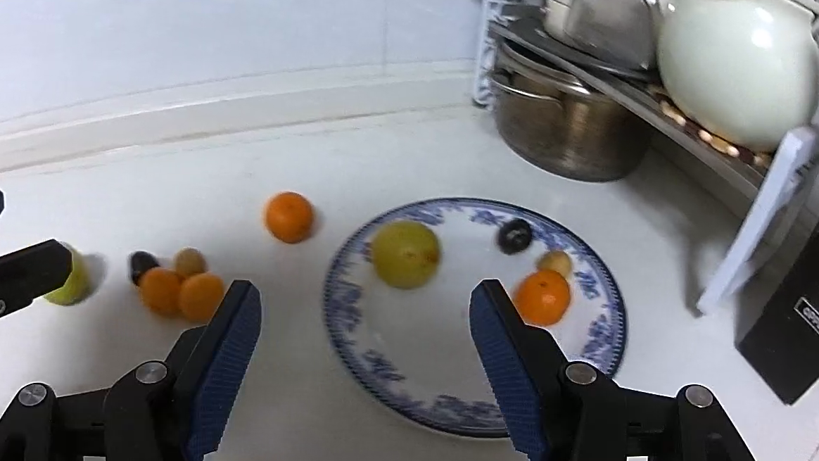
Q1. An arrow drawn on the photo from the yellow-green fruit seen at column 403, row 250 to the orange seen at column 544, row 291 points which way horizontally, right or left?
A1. Right.

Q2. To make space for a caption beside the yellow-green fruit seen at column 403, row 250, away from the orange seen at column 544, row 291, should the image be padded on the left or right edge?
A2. Left.

